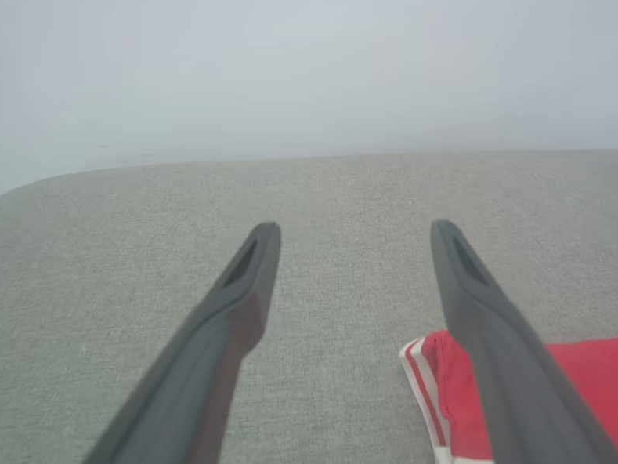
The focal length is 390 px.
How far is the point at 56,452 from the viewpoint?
0.23 metres

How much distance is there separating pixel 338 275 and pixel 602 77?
637 millimetres

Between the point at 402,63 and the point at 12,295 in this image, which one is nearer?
the point at 12,295

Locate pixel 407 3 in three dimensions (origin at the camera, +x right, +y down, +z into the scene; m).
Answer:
(0.141, -0.334, 0.518)

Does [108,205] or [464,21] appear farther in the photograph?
[464,21]

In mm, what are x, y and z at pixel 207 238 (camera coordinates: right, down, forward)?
(-86, 4, 351)

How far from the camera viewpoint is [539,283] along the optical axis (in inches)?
10.90

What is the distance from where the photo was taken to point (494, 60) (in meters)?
0.56

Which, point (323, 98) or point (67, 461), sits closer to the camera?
point (67, 461)

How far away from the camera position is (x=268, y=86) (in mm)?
604

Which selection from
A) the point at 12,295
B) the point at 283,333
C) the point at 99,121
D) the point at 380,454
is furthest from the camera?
the point at 99,121

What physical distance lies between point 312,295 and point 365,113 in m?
0.43

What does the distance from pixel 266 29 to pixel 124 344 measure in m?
0.46

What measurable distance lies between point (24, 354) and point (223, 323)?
0.27m

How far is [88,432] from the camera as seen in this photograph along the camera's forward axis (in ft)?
0.77

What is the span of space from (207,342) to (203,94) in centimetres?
61.0

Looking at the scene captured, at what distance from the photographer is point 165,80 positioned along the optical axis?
60.5 cm

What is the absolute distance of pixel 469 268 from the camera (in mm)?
83

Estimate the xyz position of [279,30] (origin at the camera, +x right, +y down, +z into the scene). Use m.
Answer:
(-0.044, -0.295, 0.549)

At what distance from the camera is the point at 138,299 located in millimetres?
303

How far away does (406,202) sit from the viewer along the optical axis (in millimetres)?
372

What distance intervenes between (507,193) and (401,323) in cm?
20.9

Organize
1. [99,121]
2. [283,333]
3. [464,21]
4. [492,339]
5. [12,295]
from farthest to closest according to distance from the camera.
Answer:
[99,121]
[464,21]
[12,295]
[283,333]
[492,339]
